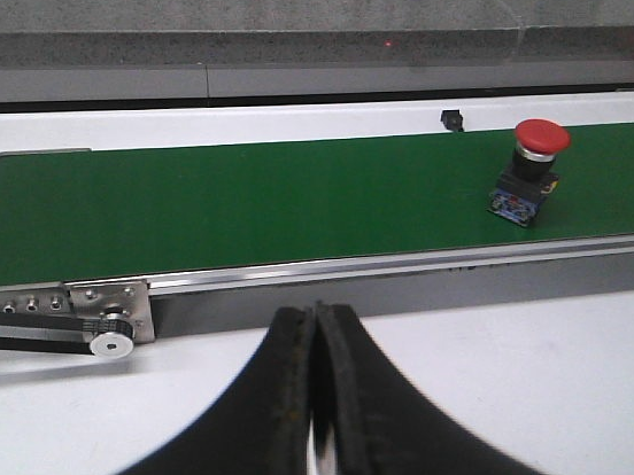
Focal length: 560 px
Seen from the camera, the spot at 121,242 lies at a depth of 402 millimetres.
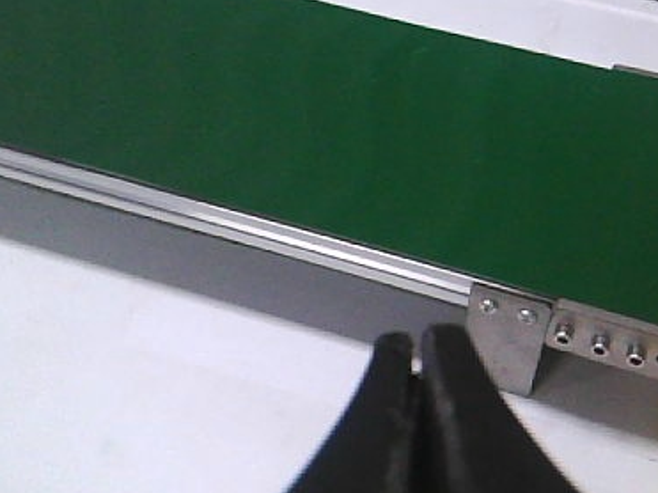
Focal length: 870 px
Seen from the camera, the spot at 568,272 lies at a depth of 344 millimetres.
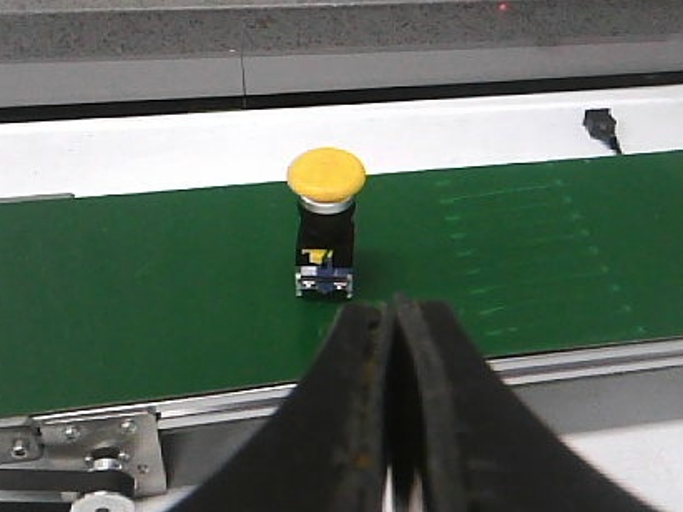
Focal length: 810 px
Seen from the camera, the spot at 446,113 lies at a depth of 673 millimetres.
